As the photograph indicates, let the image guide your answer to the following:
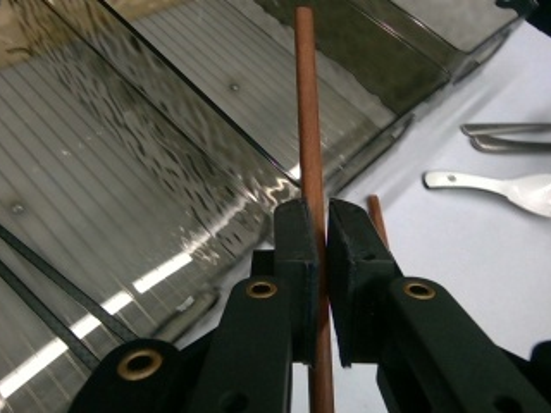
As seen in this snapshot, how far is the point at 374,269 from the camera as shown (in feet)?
0.25

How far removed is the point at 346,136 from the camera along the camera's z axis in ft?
1.01

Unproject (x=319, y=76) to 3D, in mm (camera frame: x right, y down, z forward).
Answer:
(40, -117, 335)

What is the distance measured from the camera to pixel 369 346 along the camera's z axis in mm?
79

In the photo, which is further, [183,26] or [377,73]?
[183,26]

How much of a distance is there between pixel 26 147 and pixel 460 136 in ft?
1.13

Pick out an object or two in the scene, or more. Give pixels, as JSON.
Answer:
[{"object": "chopstick", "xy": [310, 129]}]

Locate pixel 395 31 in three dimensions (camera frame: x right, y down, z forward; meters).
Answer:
(0.091, -0.133, 0.281)

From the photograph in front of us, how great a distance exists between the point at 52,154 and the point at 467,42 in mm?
401

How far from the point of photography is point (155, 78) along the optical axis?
227mm

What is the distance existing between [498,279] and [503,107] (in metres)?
0.19

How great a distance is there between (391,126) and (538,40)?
0.37 m

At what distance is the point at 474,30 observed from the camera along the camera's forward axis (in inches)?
14.88

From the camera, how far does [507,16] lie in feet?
1.16

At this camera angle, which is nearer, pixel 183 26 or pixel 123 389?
pixel 123 389

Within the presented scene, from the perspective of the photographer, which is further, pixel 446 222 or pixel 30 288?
pixel 446 222

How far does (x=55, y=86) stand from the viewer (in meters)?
0.28

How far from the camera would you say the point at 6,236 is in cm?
21.9
